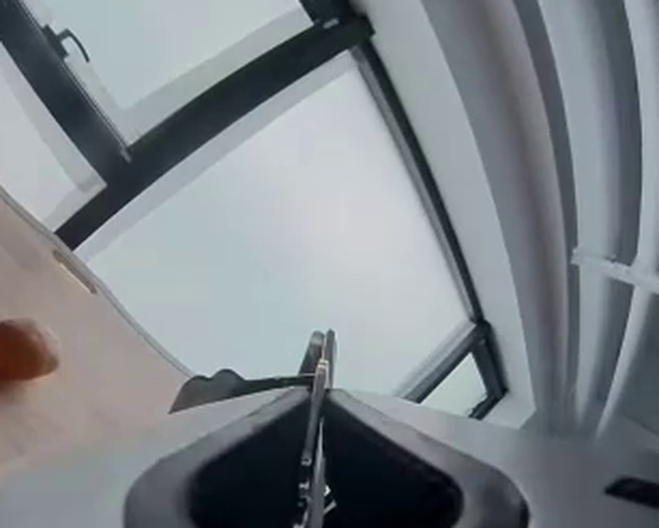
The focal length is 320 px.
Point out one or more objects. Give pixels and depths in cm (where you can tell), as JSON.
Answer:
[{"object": "bun", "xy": [20, 348], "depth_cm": 24.8}, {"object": "blade", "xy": [318, 426]}]

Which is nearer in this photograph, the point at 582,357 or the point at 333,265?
the point at 333,265

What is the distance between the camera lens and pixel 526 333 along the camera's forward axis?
61.12 inches

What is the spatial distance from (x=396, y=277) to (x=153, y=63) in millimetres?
1229

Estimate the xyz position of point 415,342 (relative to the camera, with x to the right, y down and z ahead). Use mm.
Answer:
(449, 414, 1667)

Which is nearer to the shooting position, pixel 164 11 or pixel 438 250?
pixel 164 11

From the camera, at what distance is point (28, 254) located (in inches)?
16.32

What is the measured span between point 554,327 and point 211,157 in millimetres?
1946

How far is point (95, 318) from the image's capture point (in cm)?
49.9

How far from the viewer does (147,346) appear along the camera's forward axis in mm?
612

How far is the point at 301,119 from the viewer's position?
1001 millimetres

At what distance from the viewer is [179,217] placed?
3.064 feet

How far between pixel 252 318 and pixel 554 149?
1.23 meters

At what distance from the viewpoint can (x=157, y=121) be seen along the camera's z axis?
2.632 feet

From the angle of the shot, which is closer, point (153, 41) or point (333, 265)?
point (153, 41)

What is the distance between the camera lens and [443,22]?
728mm

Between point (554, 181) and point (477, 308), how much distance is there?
2.918ft

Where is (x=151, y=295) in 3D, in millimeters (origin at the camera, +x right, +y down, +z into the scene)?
(-578, 110, 973)
